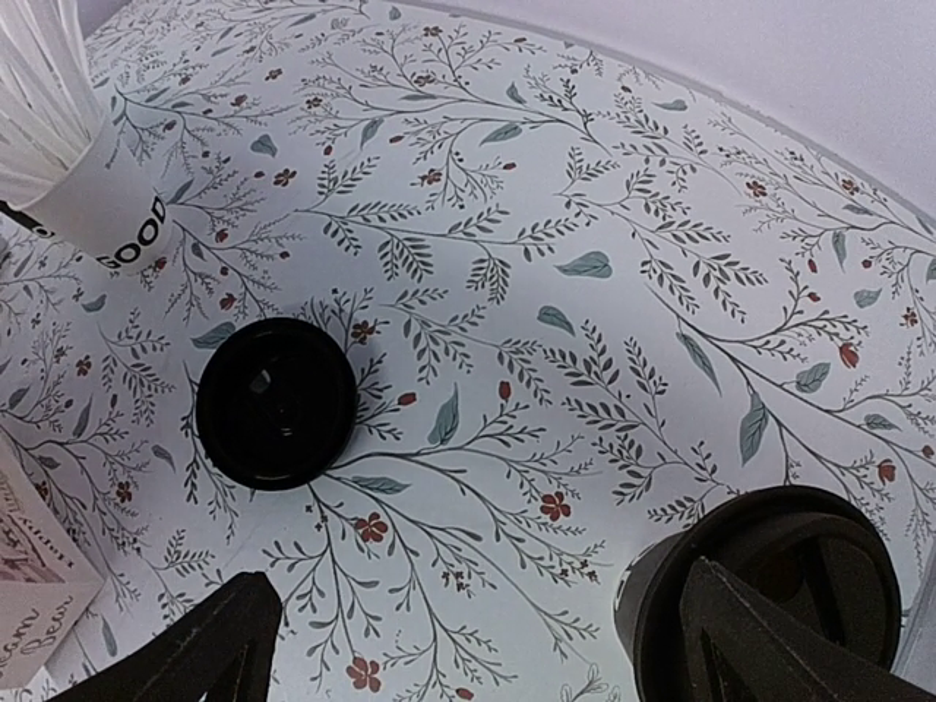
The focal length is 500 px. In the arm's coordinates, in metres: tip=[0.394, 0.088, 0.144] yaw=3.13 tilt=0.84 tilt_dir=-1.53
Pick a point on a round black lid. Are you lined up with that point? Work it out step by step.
Round black lid: pixel (278, 388)
Spot straight below the gripper: (494, 570)
Error right in the picture ≈ -0.112 m
Error up in the picture ≈ 0.093 m
Picture right, in the arm's axes = (cos(yaw), sin(yaw)) = (cos(3.13), sin(3.13)) = (-1.000, 0.012)
Picture up, in the arm's axes = (-sin(yaw), cos(yaw)) = (-0.012, -1.000)
Move = error right * picture right + error up * picture up = -0.112 * (-1.000, 0.012) + 0.093 * (-0.012, -1.000) = (0.111, -0.094) m
Target = tip + move = (0.394, 0.088) + (0.111, -0.094) = (0.505, -0.006) m
Distance to move = sqrt(0.111^2 + (-0.094)^2) = 0.145 m
Lined up (within 0.02 m)? 0.145 >= 0.02, so no
